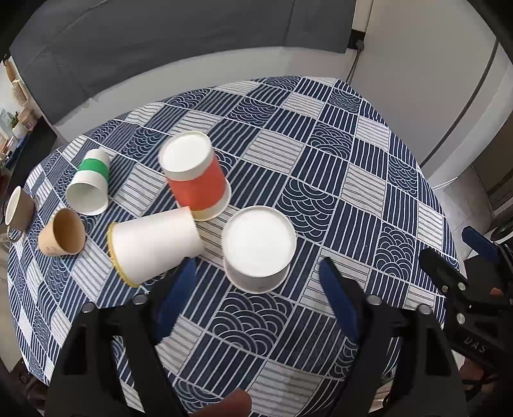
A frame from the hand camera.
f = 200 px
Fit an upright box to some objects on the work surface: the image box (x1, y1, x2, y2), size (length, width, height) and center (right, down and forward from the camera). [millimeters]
white paper cup: [222, 206, 297, 294], [59, 51, 87], [1, 45, 172] mm
white paper cup: [107, 207, 203, 287], [90, 56, 70], [-98, 39, 182] mm

